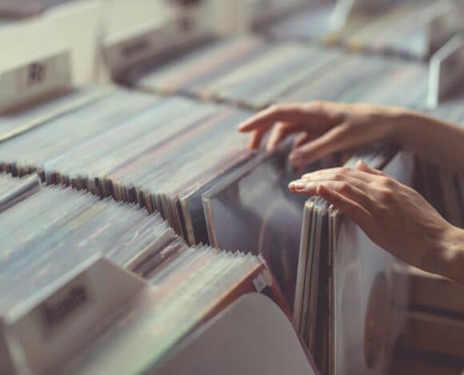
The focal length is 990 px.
Q: Give me the range from the camera to the divider card seen at (152, 40). Answer in meters.
A: around 1.99 metres
